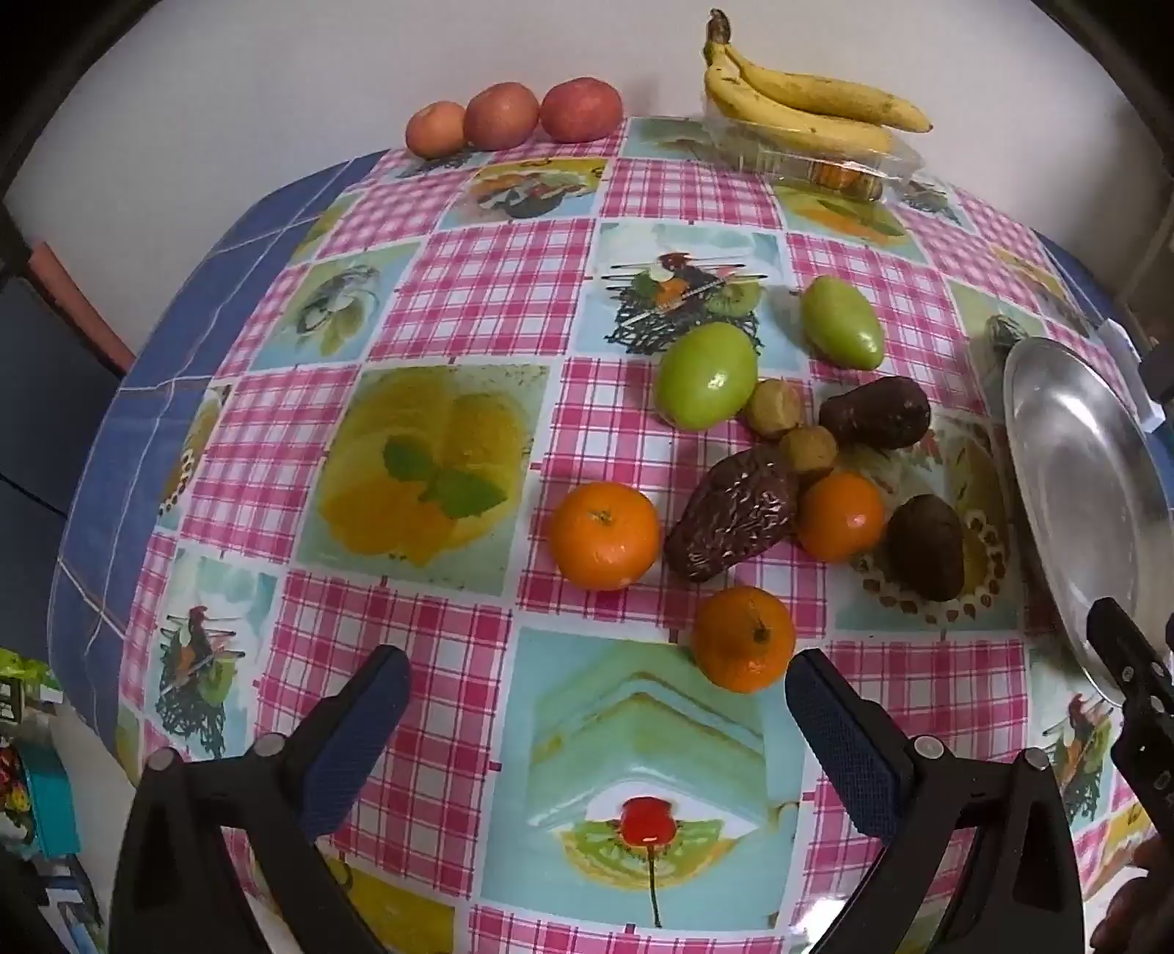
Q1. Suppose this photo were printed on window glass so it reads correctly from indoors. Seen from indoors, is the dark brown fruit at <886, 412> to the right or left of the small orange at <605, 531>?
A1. Right

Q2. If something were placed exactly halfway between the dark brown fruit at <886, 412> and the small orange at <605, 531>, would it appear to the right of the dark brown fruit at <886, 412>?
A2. No

